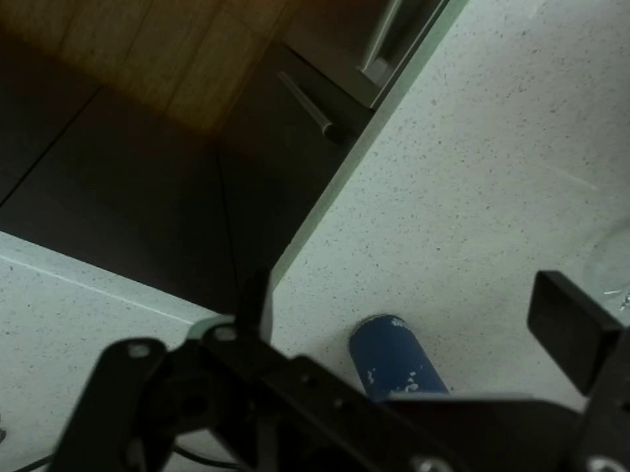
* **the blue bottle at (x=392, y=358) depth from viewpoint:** 0.371 metres
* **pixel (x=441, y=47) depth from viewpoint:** 0.308 metres
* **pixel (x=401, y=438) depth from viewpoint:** 0.075 metres
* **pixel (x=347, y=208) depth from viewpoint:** 0.349 metres
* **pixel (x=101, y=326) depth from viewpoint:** 0.400 metres
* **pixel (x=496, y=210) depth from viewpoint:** 0.374 metres
